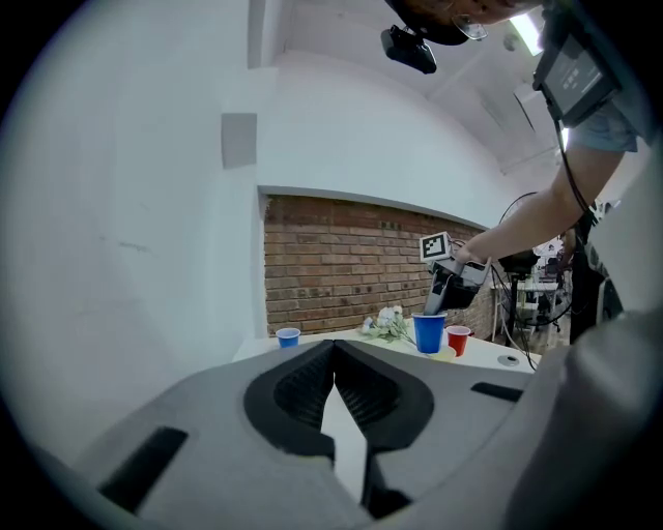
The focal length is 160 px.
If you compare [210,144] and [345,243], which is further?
[345,243]

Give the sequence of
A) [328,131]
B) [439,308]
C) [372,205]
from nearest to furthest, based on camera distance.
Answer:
1. [439,308]
2. [328,131]
3. [372,205]

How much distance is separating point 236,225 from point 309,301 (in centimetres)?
51.1

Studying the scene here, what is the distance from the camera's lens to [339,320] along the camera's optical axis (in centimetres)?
85.6

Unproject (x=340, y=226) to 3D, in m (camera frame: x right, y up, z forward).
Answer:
(0.050, 0.226, 0.899)

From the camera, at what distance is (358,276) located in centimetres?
91.1

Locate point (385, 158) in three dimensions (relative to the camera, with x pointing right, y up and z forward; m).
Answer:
(0.334, 0.655, 0.829)

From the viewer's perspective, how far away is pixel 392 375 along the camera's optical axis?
6.0 cm

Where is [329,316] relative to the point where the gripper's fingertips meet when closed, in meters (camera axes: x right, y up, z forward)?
(-0.018, -0.235, 0.732)

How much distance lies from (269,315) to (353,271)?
520mm

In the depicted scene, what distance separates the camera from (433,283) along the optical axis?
0.305 metres

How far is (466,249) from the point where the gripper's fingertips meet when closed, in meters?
0.345

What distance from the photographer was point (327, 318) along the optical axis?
0.837 meters

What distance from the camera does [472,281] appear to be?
0.825 feet

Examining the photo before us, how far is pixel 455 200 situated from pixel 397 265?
79.6 cm

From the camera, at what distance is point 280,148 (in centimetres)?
64.7

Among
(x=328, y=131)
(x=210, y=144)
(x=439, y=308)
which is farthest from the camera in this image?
(x=328, y=131)

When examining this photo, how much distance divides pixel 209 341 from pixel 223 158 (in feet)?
2.352

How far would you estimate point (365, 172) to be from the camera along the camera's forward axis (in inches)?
30.89

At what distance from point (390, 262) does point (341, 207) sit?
46.9 cm

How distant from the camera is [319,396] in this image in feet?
0.266

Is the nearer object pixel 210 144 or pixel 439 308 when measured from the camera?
pixel 439 308

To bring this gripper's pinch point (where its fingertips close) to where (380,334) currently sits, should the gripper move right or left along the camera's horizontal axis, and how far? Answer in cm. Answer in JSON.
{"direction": "right", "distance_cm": 17.8}

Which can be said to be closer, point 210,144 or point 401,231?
point 210,144

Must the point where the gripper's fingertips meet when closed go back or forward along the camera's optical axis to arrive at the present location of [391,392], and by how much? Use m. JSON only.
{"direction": "back", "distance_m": 0.056}

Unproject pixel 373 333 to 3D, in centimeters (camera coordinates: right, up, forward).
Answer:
(15.5, -25.8, 54.0)

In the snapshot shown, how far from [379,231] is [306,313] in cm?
67.6
